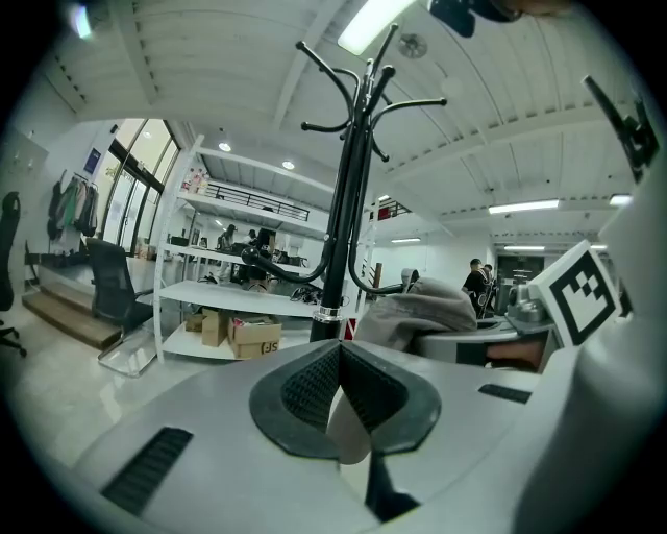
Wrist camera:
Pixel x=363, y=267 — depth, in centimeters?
Roughly 189.8 cm from the viewpoint.
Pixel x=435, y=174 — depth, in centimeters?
Roughly 212.0 cm from the viewpoint.
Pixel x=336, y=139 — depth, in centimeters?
Roughly 180.2 cm from the viewpoint.
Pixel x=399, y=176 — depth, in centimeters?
Roughly 225.7 cm from the viewpoint.
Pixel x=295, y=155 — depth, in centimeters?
Roughly 219.1 cm from the viewpoint.
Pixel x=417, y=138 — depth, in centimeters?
Roughly 154.9 cm from the viewpoint.
